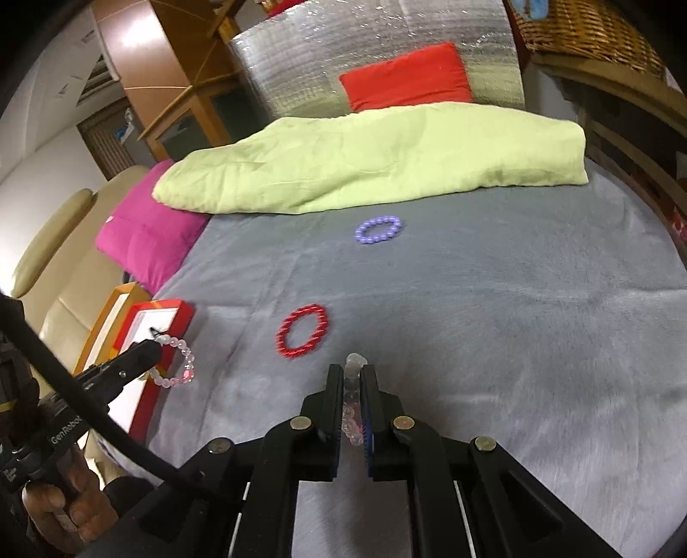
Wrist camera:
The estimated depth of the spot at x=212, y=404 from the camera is 10 in.
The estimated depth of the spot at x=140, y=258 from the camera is 19 in.
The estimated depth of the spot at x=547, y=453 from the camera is 5 in.
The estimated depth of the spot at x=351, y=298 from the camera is 11 in.
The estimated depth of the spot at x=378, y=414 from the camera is 3 in.
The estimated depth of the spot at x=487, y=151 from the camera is 12 in.
